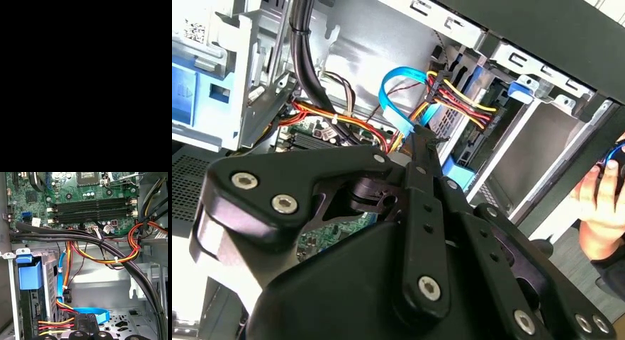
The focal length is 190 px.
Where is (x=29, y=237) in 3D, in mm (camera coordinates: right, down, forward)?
(-86, -29, 288)

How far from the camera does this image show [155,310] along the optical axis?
0.232m

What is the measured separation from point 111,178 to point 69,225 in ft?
0.372

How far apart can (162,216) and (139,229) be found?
5.8 centimetres

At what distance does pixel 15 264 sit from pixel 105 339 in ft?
0.500

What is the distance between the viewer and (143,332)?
0.286m

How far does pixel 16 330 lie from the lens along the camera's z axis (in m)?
0.222

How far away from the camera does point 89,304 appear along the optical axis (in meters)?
0.373

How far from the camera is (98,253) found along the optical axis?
36.8 cm

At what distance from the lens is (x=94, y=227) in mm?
325

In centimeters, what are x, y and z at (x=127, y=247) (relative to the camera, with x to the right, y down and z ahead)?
(8.3, -1.6, 36.2)

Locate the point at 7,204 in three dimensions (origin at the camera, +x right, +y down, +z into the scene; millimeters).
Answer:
(-148, -99, 350)

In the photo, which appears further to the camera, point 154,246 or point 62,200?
point 62,200

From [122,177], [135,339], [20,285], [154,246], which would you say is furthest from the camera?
[122,177]

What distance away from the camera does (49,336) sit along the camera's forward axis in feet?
0.364

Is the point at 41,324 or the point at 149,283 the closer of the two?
the point at 41,324

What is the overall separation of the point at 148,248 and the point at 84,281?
0.135 m

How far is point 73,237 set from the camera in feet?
0.929

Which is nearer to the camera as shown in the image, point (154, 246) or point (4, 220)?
point (154, 246)

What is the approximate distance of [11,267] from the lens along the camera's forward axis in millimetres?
216

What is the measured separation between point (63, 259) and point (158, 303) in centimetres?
17.4

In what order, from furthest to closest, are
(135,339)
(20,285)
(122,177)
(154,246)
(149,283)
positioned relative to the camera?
1. (122,177)
2. (154,246)
3. (149,283)
4. (20,285)
5. (135,339)

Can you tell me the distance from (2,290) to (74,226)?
0.170 meters
